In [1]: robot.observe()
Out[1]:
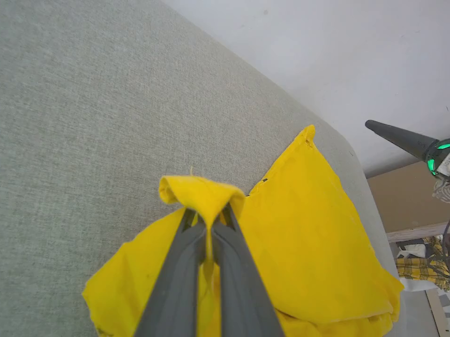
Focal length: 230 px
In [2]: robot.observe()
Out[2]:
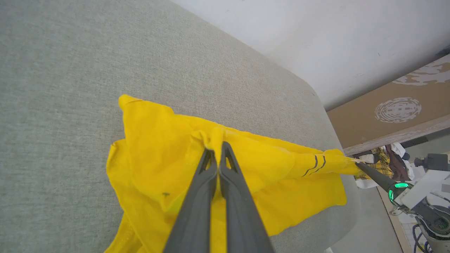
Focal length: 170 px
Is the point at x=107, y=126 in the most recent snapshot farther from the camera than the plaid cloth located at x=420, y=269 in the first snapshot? no
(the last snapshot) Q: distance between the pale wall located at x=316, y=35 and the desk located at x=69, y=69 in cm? 72.6 centimeters
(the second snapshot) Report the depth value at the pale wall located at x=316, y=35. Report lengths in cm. 62.9 centimeters
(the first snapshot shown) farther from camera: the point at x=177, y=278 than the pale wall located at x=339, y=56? no
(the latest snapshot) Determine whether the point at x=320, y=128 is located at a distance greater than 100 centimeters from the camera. no
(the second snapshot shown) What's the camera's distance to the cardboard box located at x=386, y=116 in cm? 83.9 centimeters
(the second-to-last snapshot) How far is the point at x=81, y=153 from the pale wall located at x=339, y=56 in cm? 61.8 centimeters
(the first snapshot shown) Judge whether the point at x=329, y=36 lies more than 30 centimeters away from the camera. yes
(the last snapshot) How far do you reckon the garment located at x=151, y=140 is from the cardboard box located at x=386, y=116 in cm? 111.9 centimeters
